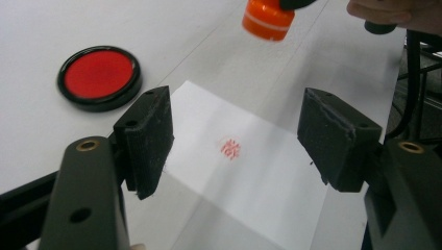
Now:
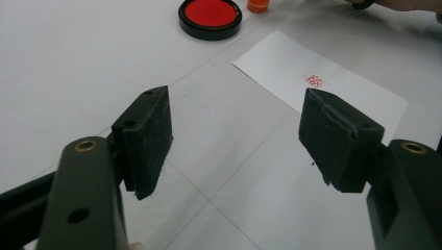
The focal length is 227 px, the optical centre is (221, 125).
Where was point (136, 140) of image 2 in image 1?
on the gripper
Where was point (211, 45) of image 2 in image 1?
[104, 118]
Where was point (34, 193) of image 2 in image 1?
on the gripper
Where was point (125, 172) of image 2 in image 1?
on the gripper
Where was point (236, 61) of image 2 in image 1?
hidden
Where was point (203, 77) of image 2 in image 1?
hidden
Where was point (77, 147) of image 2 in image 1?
on the gripper
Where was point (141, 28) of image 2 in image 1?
[9, 109]
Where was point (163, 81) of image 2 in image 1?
hidden
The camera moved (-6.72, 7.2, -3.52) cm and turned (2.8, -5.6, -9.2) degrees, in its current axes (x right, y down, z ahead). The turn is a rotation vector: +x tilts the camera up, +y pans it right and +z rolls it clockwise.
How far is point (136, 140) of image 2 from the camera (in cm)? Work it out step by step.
Same point in image 1: it moves with the camera, so can't triangulate
Estimated depth: about 7.5 cm
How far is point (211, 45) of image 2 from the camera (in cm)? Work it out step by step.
Same point in image 1: (104, 118)
Lens distortion: small
Without the rotation = (104, 118) rotated by (-2.8, 5.6, 9.2) degrees = (133, 113)
Disparity in x = 133 - 211 = -78 px
Pixels from centre = 133 - 221 = -88 px
Depth = (focal length * move right - pixels from centre * move ahead) / disparity = (227 * (-6.72) - (-88) * (-3.52)) / (-78) = (-1525.44 - 309.76) / (-78) = -1835.2 / (-78) = 23.5 cm
